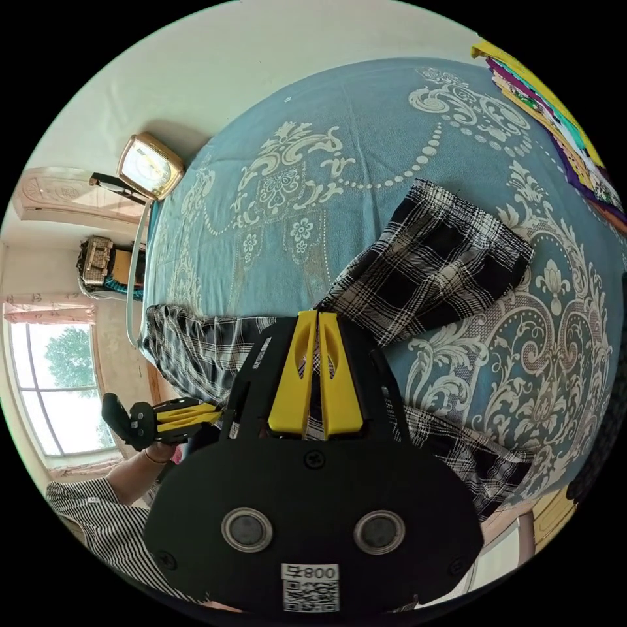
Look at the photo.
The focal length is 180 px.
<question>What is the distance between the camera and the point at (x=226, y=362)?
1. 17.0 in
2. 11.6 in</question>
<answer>1</answer>
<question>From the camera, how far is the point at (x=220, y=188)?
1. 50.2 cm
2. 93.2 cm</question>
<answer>1</answer>
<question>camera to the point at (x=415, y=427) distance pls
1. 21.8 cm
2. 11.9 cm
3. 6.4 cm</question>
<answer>1</answer>
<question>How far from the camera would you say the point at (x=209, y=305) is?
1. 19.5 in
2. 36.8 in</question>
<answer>1</answer>
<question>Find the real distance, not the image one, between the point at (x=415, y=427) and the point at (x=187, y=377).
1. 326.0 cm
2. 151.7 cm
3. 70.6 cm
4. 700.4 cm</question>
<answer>3</answer>
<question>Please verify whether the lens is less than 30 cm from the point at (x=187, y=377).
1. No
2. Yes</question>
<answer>1</answer>
